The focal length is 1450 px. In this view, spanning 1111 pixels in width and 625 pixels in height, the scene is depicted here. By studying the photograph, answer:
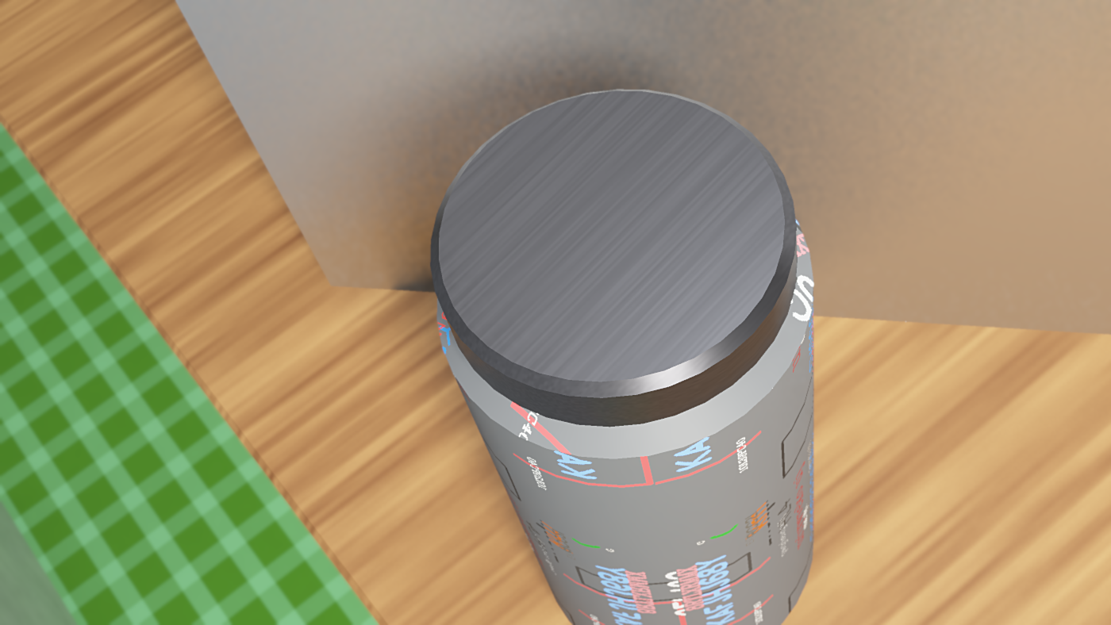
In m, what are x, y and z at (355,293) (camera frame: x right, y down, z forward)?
(-0.061, -0.006, 0.443)

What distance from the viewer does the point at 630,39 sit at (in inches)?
12.73

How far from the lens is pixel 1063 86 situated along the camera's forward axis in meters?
0.31

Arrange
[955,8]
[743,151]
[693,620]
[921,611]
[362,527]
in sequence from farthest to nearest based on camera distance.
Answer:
[362,527] > [921,611] > [693,620] > [955,8] > [743,151]

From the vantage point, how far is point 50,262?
61.58 inches

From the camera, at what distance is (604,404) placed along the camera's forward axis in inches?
9.58

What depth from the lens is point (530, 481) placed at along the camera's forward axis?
0.920 feet

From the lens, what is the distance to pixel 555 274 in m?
0.25

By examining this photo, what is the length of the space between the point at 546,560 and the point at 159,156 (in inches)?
9.00

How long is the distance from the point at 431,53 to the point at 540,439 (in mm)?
119

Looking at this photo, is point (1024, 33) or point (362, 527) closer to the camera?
point (1024, 33)

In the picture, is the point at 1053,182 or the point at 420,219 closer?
the point at 1053,182

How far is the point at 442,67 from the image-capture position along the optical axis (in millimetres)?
343

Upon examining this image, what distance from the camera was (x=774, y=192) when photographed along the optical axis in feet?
0.83

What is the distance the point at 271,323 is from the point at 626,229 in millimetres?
213

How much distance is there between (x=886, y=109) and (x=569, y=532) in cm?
12.2

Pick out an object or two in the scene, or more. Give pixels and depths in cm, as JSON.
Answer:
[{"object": "jar", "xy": [638, 355], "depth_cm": 24.2}]

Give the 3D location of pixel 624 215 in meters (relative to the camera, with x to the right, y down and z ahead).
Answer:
(0.012, -0.017, 0.257)
